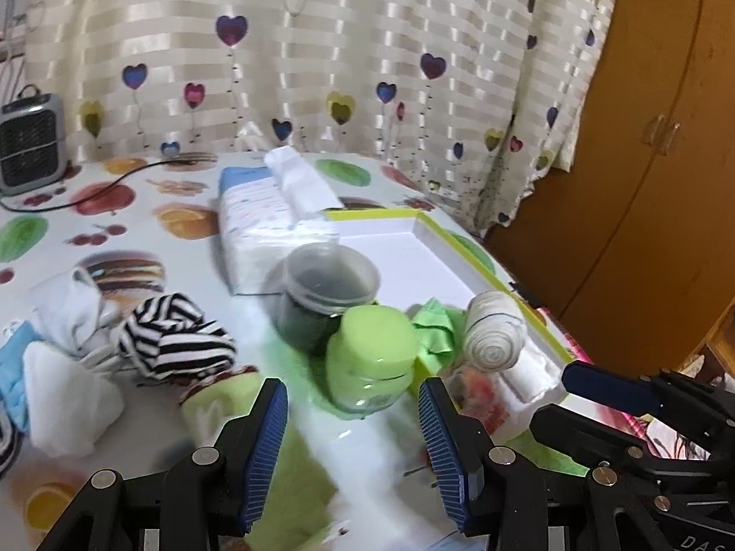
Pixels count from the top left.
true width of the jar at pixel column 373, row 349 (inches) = 2
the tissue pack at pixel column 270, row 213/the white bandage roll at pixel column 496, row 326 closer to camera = white bandage roll
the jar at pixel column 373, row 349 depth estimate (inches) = 8
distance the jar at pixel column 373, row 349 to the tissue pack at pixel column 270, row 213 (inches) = 6
